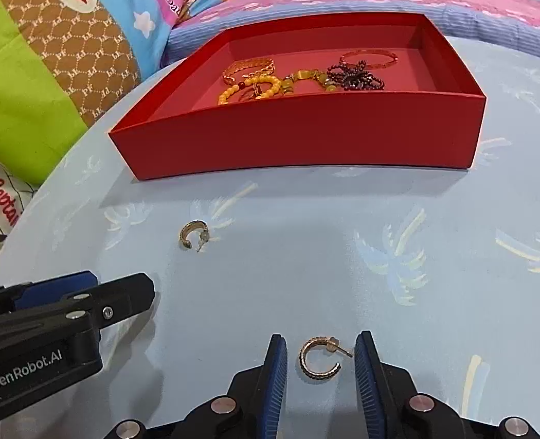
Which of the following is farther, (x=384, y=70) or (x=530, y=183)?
(x=384, y=70)

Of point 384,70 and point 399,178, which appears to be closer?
point 399,178

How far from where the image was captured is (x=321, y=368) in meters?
0.116

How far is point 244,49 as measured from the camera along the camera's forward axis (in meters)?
0.370

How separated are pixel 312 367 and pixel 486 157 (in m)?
0.167

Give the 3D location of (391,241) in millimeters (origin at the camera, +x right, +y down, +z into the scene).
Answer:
(59, 10, 147)

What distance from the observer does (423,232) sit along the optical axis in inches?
5.71

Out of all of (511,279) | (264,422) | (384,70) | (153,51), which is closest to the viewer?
(264,422)

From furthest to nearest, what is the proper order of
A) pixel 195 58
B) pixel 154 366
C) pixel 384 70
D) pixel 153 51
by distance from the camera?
pixel 153 51
pixel 195 58
pixel 384 70
pixel 154 366

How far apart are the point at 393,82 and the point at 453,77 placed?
0.076 metres

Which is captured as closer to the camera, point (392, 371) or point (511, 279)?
point (392, 371)

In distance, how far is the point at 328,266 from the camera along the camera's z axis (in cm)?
14.7

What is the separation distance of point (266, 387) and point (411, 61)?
33.4cm

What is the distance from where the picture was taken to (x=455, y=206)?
0.150 metres

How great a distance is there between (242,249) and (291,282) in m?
0.035

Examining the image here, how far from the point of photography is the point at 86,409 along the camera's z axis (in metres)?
0.127

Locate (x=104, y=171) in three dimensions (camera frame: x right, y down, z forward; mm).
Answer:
(-162, -51, 279)

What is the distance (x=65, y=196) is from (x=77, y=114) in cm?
17.7

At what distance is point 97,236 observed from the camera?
0.214m

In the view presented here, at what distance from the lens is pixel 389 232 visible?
150 mm

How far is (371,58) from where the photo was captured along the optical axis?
0.305 metres

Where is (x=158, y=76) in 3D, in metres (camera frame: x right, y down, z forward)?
(-0.184, -0.232, 0.456)

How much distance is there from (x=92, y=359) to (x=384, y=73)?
1.020 ft
